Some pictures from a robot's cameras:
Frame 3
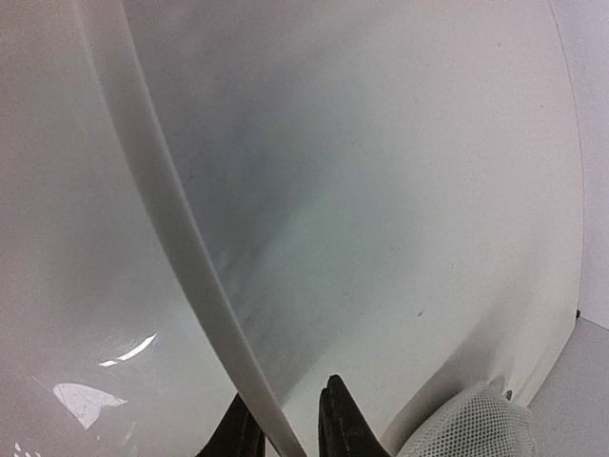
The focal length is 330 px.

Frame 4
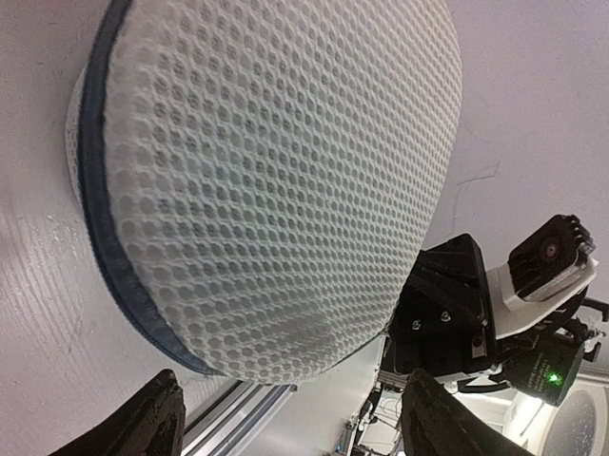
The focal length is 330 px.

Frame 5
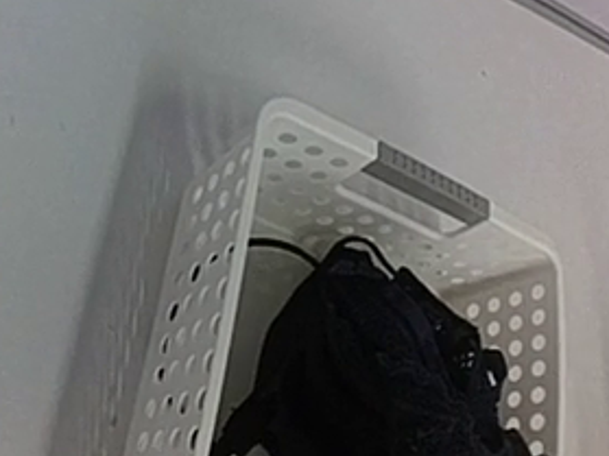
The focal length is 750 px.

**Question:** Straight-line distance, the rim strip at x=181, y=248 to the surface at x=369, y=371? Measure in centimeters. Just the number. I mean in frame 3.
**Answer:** 15.9

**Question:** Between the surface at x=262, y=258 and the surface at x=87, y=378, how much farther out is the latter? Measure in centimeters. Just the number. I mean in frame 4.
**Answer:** 8.2

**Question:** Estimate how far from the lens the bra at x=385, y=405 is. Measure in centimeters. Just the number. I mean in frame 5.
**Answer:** 27.7

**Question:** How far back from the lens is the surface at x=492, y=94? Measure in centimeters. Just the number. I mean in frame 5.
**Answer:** 56.7

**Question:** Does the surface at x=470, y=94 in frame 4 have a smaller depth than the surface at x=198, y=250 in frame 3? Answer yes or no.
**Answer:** no

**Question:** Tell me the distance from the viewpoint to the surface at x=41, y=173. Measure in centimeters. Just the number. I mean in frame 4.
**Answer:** 12.0

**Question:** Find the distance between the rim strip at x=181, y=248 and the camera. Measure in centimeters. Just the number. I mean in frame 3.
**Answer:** 13.0

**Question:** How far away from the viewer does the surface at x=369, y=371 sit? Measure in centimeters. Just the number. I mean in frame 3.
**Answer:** 21.0

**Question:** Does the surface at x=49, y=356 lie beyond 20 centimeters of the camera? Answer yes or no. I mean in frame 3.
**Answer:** no

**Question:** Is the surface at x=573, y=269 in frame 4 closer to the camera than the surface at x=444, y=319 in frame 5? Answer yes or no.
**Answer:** yes

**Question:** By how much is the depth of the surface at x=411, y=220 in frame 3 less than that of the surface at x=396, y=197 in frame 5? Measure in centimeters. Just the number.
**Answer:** 17.5

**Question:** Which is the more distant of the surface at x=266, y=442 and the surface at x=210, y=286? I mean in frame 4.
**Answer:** surface at x=266, y=442

